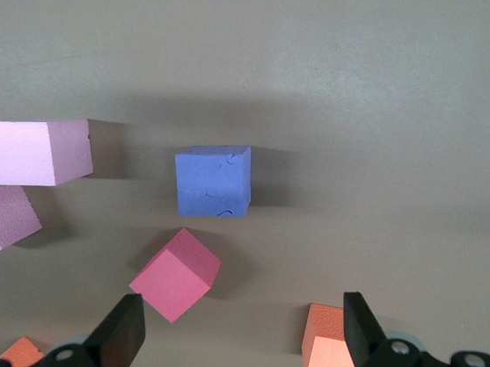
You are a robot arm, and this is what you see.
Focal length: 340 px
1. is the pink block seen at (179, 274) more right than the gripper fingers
no
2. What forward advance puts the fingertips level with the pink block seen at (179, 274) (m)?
0.164 m from the fingertips.
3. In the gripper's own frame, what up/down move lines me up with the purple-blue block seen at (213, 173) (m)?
Move 0.044 m up.
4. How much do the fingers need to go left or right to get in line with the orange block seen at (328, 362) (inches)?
Maybe 3.0 in to the right.
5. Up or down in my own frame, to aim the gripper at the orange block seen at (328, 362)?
Move down.
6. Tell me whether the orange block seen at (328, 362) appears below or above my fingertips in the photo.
The orange block seen at (328, 362) appears below the fingertips in the photo.
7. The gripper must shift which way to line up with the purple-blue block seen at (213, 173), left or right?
For the purple-blue block seen at (213, 173), it's left.
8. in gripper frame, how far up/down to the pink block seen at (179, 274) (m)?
Move the gripper 0.057 m down.
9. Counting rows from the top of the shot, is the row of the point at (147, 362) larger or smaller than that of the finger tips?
The row number is larger for the point at (147, 362).
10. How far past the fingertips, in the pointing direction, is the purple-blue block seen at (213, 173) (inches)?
5.9 in or so.
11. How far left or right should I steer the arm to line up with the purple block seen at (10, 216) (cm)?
Probably 25.9 cm to the left.
